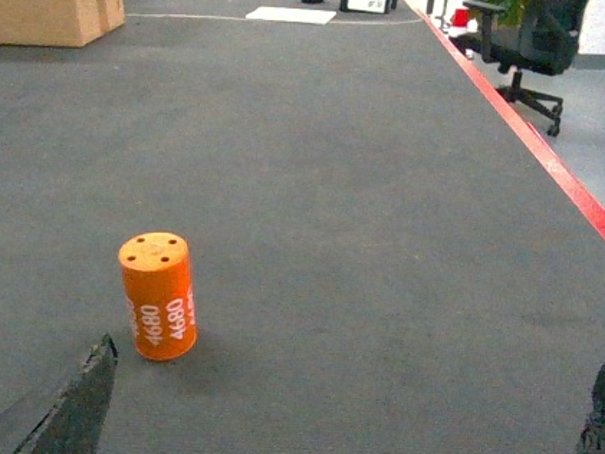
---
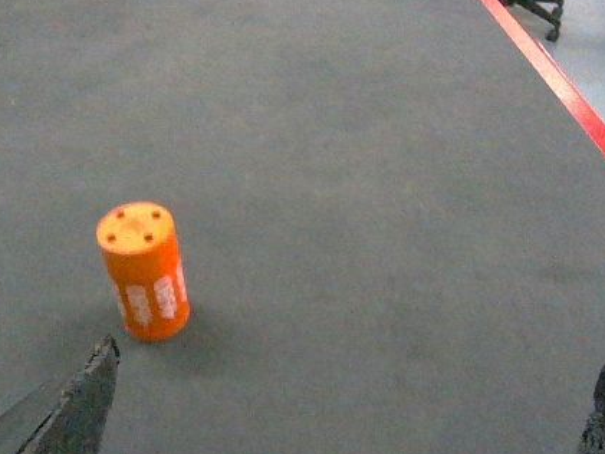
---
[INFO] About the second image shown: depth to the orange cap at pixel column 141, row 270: 13.2in
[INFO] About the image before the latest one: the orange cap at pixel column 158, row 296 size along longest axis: 3.5in
